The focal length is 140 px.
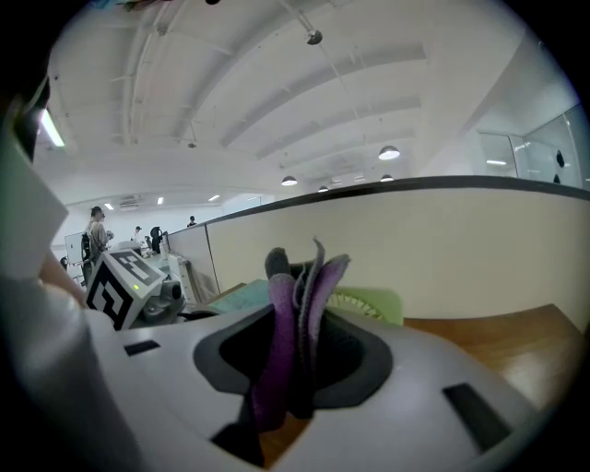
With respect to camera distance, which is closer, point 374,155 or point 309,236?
point 309,236

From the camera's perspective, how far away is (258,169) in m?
4.914

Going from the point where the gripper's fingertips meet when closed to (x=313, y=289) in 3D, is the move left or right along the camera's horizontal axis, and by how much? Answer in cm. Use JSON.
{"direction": "right", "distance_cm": 1.9}

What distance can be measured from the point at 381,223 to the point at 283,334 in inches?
9.38

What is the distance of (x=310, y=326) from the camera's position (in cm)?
8.0

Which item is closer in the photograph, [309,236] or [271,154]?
[309,236]

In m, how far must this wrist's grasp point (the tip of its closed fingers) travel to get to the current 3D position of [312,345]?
0.038

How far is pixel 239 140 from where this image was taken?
354.8 centimetres

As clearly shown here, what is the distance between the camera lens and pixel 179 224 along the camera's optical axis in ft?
15.450

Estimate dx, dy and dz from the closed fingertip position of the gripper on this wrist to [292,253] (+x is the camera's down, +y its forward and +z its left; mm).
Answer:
(-11, 243, 3)

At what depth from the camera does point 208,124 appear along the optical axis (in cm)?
250.6

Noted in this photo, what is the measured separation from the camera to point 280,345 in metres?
0.080

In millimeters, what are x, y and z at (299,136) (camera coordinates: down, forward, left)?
(-2926, 3559, -72)

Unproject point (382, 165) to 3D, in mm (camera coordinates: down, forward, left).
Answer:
(-2637, 4339, -3158)

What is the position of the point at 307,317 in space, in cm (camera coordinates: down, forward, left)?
(5.2, 8.2, -0.7)

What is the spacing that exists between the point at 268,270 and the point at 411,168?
5.778m

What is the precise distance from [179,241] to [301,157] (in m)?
4.742

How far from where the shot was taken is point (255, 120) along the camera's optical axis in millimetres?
2837

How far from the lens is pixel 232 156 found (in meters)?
4.126

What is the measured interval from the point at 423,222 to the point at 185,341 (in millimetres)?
312

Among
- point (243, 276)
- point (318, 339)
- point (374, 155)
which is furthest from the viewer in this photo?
point (374, 155)

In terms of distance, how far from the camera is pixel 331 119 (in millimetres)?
2945

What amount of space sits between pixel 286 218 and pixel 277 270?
0.243 metres

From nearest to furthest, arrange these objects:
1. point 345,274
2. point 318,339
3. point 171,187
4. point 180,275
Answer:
point 318,339 → point 345,274 → point 180,275 → point 171,187

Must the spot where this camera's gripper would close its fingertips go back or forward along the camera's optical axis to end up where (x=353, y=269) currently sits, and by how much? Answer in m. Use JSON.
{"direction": "forward", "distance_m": 0.164}

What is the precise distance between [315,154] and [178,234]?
4723mm

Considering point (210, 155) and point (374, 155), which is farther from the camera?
point (374, 155)
